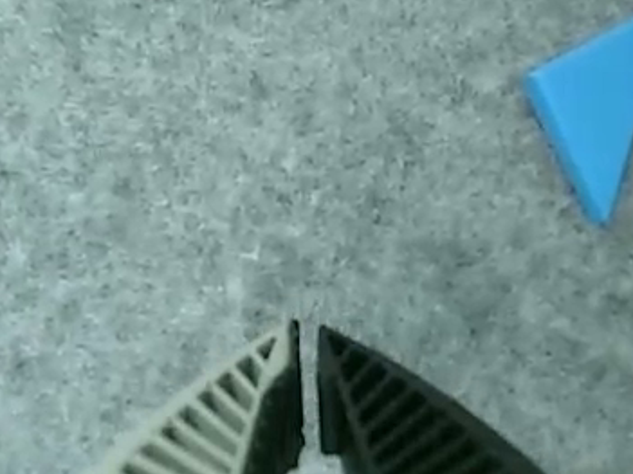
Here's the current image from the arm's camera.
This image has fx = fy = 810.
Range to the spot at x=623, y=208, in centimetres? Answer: I'd estimate 17 cm.
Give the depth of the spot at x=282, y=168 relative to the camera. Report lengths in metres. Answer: Maybe 0.17 m.
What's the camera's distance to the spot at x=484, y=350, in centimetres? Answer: Estimated at 17 cm.
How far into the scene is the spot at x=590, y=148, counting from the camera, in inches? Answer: Somewhere near 6 in.
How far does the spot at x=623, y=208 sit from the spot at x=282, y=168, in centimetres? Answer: Close to 7 cm.
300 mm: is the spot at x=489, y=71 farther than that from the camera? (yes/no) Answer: No.
